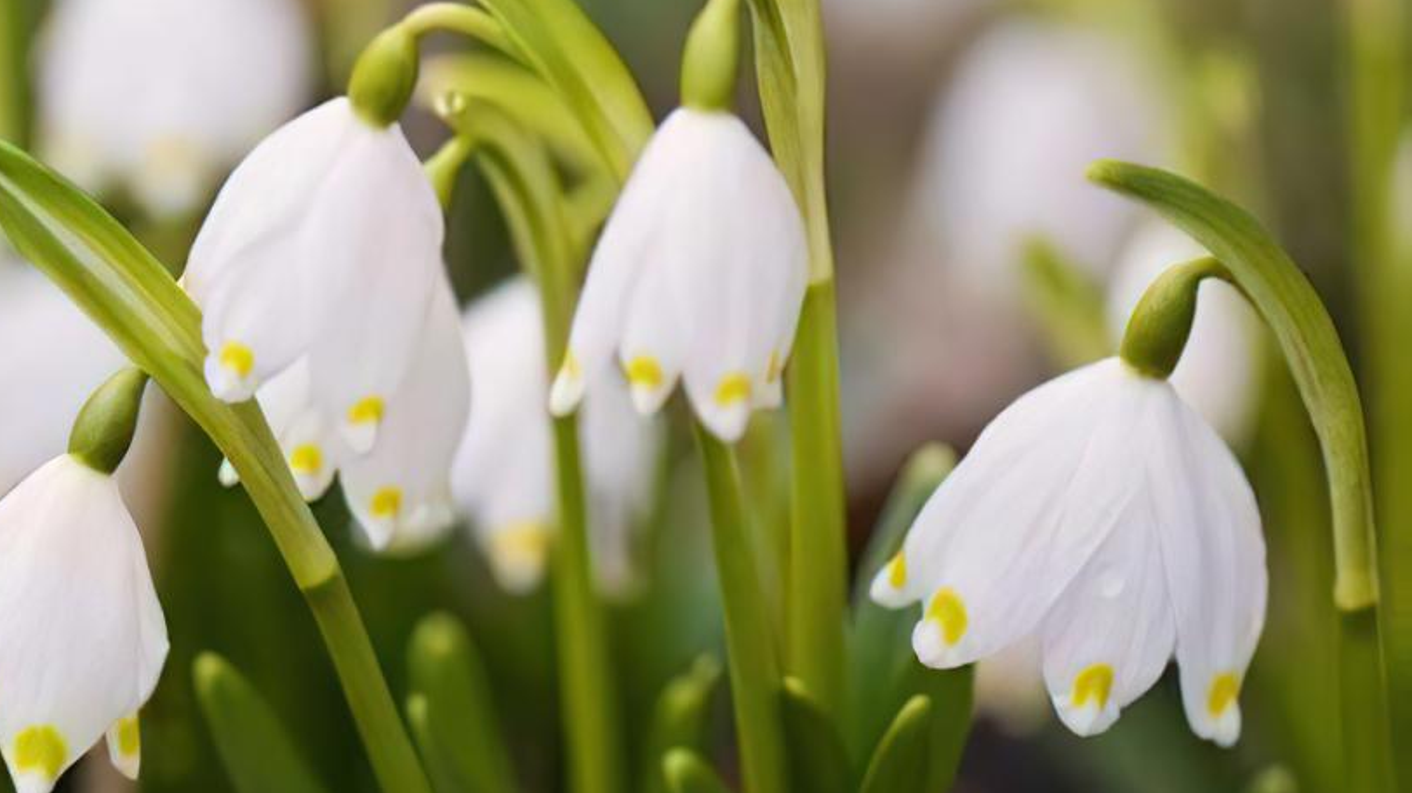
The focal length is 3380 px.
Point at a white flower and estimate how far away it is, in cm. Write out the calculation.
Position in the image: (1092, 552)
Edge pixels: (932, 496), (1263, 611)
Span in the image = √((1263 − 932)² + (611 − 496)²) = 350 px
Physical span ≈ 2.1 cm
Distance from the camera = focal length × physical span ÷ span in the image = 3380 × 2.1 ÷ 350 = 20.3 cm
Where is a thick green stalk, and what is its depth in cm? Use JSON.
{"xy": [574, 550], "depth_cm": 23.1}
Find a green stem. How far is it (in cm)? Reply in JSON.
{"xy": [752, 699], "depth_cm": 21.8}
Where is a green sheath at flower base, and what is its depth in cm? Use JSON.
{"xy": [715, 47], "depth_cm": 19.8}
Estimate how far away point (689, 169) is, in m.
0.196
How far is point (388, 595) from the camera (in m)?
0.296
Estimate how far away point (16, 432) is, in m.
0.300
